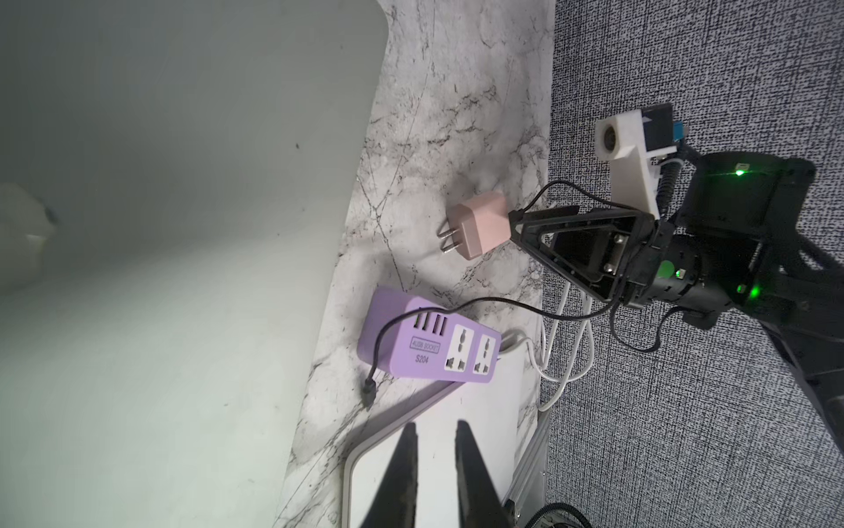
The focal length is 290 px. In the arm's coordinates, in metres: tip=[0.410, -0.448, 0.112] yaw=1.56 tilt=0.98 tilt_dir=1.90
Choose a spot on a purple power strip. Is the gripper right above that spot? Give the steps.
Purple power strip: pixel (435, 345)
Going straight down, the gripper lands at: (294, 362)
Gap right in the image ≈ 0.090 m
Gap up in the image ≈ -0.020 m, ignoring height (the point only appears above the landing spot because of the viewpoint)
Image right, in the arm's axes = (cos(yaw), sin(yaw)) = (cos(1.56), sin(1.56)) = (0.011, 1.000)
Image up, in the arm's axes = (-sin(yaw), cos(yaw)) = (-1.000, 0.011)
Move = gap right × image right + gap up × image up = 0.090 × (0.011, 1.000) + (-0.020) × (-1.000, 0.011) = (0.021, 0.090) m
Goal = tip + move = (0.410, -0.448) + (0.021, 0.090) = (0.431, -0.358) m
Distance to move = √(0.021² + 0.090²) = 0.092 m
Lined up (within 0.02 m)? 0.092 ≥ 0.02, so no
